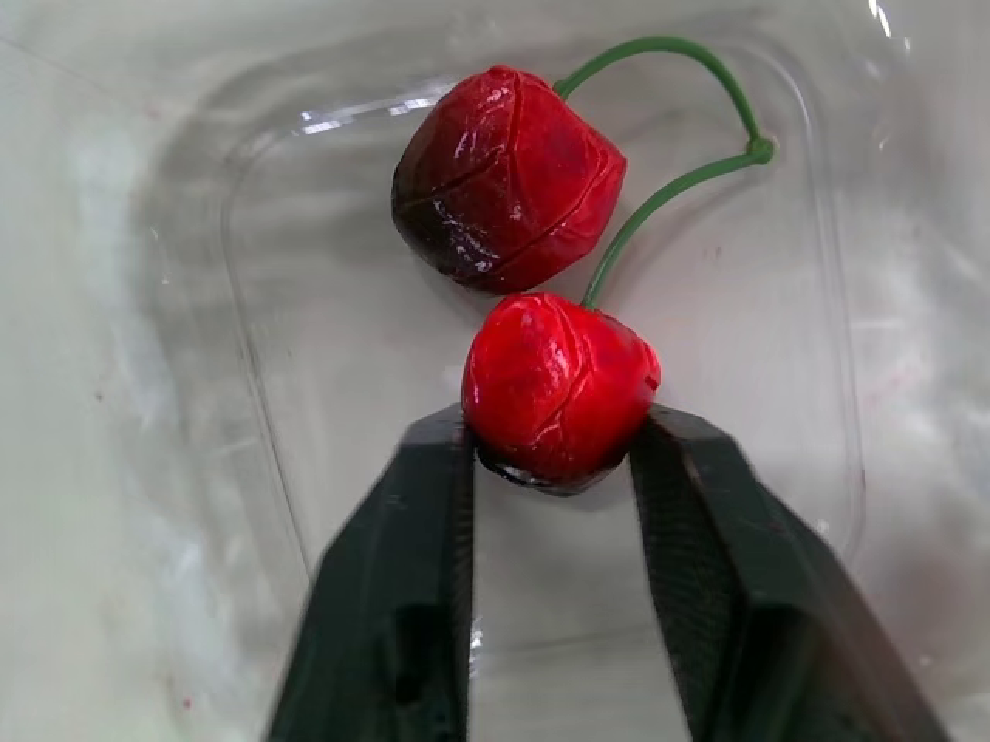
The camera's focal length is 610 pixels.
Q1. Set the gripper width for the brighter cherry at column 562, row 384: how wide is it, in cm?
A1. 2.7 centimetres.

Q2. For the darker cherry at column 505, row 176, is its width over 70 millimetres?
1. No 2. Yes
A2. 1.

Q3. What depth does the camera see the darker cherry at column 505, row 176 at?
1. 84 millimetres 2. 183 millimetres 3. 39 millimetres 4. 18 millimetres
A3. 1.

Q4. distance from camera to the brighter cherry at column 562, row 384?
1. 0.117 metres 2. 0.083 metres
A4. 2.

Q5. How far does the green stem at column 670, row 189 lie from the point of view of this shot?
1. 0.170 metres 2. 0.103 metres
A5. 2.

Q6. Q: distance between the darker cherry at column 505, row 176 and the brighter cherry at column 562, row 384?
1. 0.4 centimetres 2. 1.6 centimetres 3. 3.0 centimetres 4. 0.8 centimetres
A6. 3.

